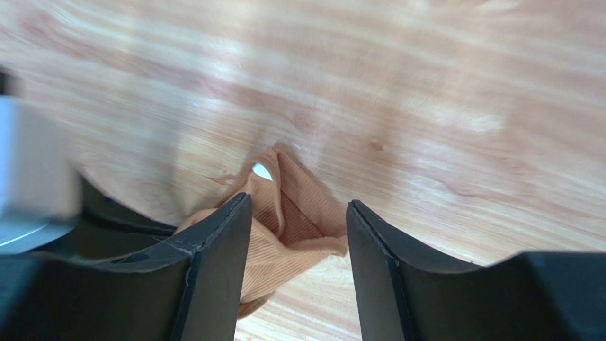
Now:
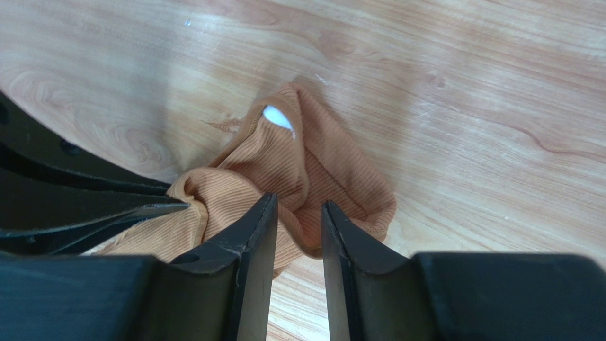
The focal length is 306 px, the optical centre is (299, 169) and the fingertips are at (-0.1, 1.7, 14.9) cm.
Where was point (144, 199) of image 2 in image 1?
[158, 239]
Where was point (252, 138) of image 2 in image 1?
[244, 188]
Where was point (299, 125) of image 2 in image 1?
[278, 177]
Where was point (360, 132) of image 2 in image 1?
[325, 183]
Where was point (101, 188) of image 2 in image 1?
[129, 231]
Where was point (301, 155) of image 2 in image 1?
[278, 200]
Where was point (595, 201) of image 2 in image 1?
[495, 230]
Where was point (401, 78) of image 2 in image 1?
[353, 145]
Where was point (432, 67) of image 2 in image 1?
[373, 137]
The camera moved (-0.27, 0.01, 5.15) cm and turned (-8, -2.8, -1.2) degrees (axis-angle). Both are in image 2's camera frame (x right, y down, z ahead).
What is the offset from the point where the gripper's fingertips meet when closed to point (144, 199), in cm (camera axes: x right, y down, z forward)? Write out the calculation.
In image 1: (158, 239)
Lens distortion: small
With the camera's turn undone = (158, 239) rotated by (8, 2.8, 1.2) degrees = (178, 192)
Shift in x = 178 - 144 = 34 px
Pixels from centre = 178 - 299 = -121 px
Depth = (focal length * move right - pixels from centre * move ahead) / shift = (306 * (-0.27) - (-121) * 5.15) / 34 = (-82.62 - (-623.15)) / 34 = 540.53 / 34 = 15.9 cm
Right of the camera = (x - centre x) * depth / focal length = (144 - 299) * 15.9 / 306 = -8.1 cm
Down from the camera = (y - centre y) * depth / focal length = (199 - 169) * 15.9 / 306 = 1.6 cm
From the fingertips = (right, down, depth) - fingertips = (-8.1, 1.6, 15.9) - (-0.1, 1.7, 14.9) = (-8.0, -0.1, 1.0) cm
Between the fingers? no
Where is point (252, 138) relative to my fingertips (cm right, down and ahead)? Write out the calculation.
In image 1: (244, 188)
Lens distortion: small
With the camera's turn undone = (244, 188) rotated by (8, 2.8, 1.2) degrees = (259, 144)
Shift in x = 259 - 252 = 7 px, too small to triangulate
Estimated depth ~ 16.7 cm
Right of the camera = (x - centre x) * depth / focal length = (252 - 299) * 16.7 / 306 = -2.6 cm
Down from the camera = (y - centre y) * depth / focal length = (138 - 169) * 16.7 / 306 = -1.7 cm
From the fingertips = (right, down, depth) - fingertips = (-2.6, -1.7, 16.7) - (-0.1, 1.7, 14.9) = (-2.5, -3.4, 1.8) cm
Between the fingers? no
